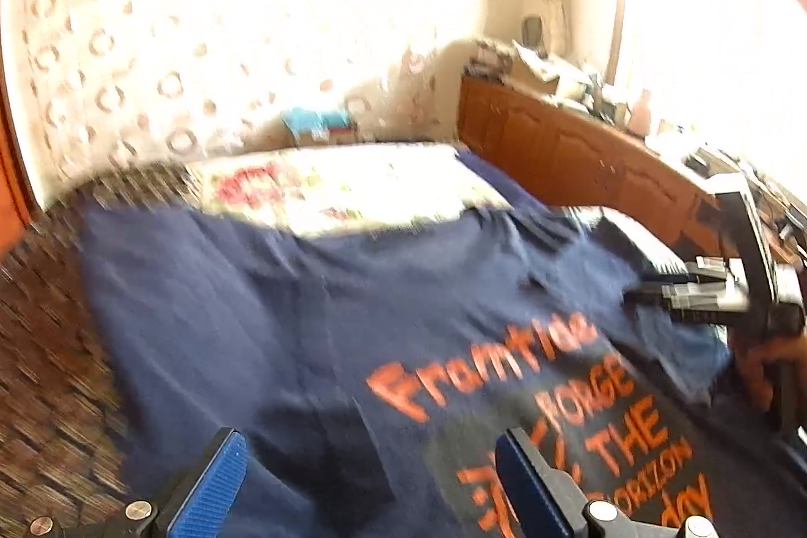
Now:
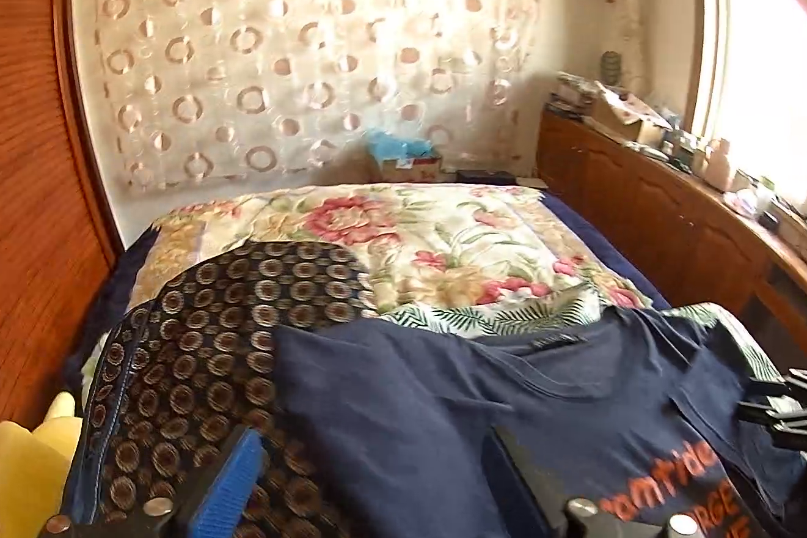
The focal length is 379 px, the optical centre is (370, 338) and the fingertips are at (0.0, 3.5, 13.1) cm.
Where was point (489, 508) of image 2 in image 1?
[288, 370]
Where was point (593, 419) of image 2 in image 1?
[432, 295]
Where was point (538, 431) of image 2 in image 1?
[360, 305]
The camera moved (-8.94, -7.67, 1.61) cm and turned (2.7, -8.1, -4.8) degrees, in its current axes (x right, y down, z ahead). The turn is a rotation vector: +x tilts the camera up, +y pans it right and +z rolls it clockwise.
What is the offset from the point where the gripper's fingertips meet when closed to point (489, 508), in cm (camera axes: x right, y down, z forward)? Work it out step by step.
In image 1: (288, 370)
Lens distortion: too large to triangulate
Depth ≈ 20.4 cm
Right of the camera ≈ 7.2 cm
Down from the camera ≈ 10.3 cm
Offset = (right, down, depth) - fingertips = (7.2, 10.3, 20.4) - (0.0, 3.5, 13.1) = (7.2, 6.8, 7.3) cm
Between the fingers? no
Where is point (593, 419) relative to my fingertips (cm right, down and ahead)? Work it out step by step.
In image 1: (432, 295)
Lens distortion: too large to triangulate
Depth ≈ 25.1 cm
Right of the camera ≈ 17.2 cm
Down from the camera ≈ 6.2 cm
Offset = (right, down, depth) - fingertips = (17.2, 6.2, 25.1) - (0.0, 3.5, 13.1) = (17.2, 2.7, 12.0) cm
Between the fingers? no
